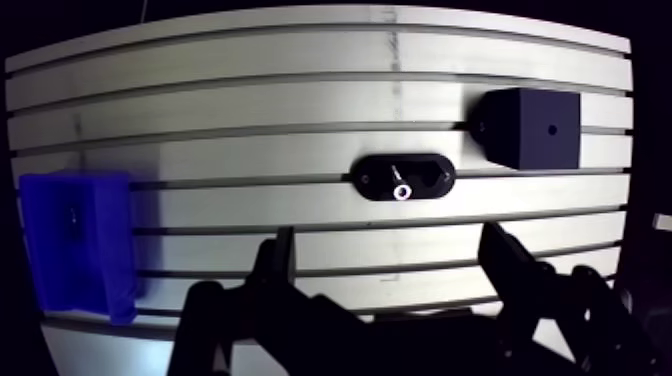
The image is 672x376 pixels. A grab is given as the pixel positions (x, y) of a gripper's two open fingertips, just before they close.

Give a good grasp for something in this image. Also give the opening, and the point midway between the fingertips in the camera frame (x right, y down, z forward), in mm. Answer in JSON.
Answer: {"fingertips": [[532, 173], [533, 83]], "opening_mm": 89, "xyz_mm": [209, -62, 334]}

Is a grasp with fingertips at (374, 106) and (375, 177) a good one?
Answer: No

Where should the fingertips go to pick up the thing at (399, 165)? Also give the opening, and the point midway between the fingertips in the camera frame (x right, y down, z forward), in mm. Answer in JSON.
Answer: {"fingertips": [[400, 146], [409, 214]], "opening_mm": 66, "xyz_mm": [79, -10, 357]}

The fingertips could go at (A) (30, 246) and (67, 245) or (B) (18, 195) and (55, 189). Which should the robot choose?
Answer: A

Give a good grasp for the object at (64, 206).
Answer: [[86, 151], [86, 198]]

